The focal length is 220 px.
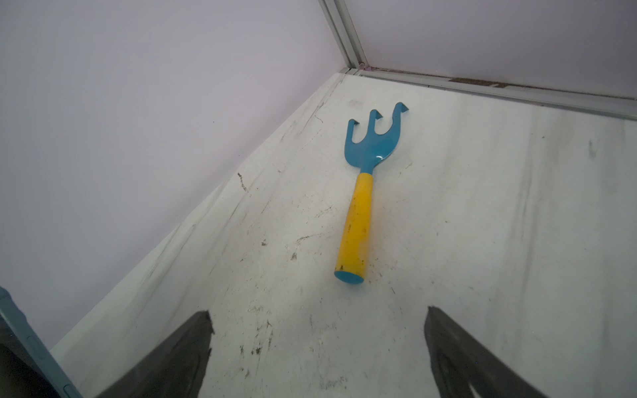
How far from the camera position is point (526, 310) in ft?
0.434

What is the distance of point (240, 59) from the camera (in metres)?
0.407

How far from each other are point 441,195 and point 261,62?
0.389 metres

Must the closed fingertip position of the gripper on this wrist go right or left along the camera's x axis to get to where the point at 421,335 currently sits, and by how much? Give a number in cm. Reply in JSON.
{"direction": "right", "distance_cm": 7.2}

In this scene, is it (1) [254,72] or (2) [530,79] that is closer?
(2) [530,79]

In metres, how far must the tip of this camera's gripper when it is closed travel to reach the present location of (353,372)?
0.099

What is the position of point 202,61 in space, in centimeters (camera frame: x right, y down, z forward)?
(-19.3, -21.2, 38.3)

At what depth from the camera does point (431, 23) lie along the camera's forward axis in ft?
1.019

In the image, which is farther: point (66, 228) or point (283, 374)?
point (66, 228)

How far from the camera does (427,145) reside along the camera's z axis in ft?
0.776

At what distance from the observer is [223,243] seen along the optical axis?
0.334 meters

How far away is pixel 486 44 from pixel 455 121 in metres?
0.124

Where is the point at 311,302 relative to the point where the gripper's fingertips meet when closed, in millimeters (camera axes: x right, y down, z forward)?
(-4, 43, 113)

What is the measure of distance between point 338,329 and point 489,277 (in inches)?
4.52

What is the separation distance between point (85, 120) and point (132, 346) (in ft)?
1.071

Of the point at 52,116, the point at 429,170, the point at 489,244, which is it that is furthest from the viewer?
the point at 52,116

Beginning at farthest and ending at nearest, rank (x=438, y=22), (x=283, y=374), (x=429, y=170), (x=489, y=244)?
(x=438, y=22)
(x=429, y=170)
(x=283, y=374)
(x=489, y=244)

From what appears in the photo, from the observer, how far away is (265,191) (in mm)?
351

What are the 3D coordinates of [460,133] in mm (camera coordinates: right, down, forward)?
(146, -57, 224)

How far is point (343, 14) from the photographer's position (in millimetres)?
425

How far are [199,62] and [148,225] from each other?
1.035 feet

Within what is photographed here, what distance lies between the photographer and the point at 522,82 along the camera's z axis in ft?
0.885

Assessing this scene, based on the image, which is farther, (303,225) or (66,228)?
(66,228)

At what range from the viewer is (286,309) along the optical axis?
0.710 feet

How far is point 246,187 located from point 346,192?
203mm

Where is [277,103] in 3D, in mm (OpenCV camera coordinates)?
(-77, -178, 470)

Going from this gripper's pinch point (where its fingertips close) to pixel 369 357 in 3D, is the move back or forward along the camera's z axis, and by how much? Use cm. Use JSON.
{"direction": "forward", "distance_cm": 6.5}
